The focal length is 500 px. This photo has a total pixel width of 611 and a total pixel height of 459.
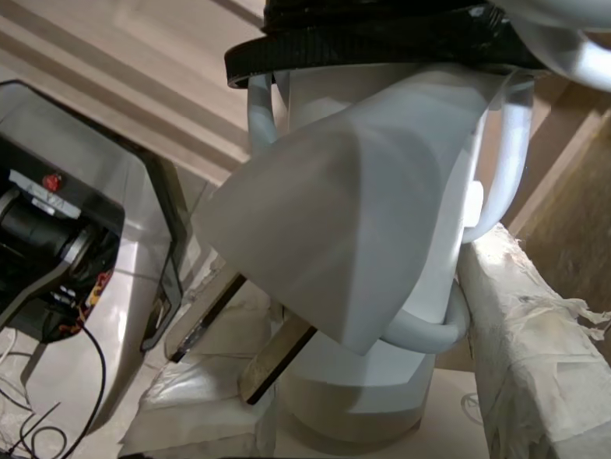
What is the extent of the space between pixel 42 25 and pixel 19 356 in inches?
32.80

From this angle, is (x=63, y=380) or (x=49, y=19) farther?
(x=63, y=380)

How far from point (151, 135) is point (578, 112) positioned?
567mm

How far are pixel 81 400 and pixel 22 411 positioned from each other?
0.413 m

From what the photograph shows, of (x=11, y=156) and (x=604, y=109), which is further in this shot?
(x=11, y=156)

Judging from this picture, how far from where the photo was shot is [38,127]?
0.803 m

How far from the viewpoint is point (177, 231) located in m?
0.903

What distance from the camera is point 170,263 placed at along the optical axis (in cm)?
93.8

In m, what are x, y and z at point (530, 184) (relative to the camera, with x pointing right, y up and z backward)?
(0.318, 0.064, -0.694)

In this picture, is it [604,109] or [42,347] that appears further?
[42,347]

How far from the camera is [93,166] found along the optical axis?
2.726 ft

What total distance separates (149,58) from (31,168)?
0.290 m

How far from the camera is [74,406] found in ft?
3.256

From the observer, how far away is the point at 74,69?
68.4cm

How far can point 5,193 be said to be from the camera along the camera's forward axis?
917 mm

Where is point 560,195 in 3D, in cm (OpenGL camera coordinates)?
(43.0, 5.8, -82.3)

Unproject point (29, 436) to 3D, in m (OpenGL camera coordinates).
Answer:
(-0.712, -0.535, -1.294)

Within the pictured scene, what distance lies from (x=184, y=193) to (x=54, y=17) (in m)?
0.407

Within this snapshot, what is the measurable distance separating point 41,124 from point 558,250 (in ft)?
2.717

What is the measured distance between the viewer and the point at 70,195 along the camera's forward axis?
85.7 centimetres

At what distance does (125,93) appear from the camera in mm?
696
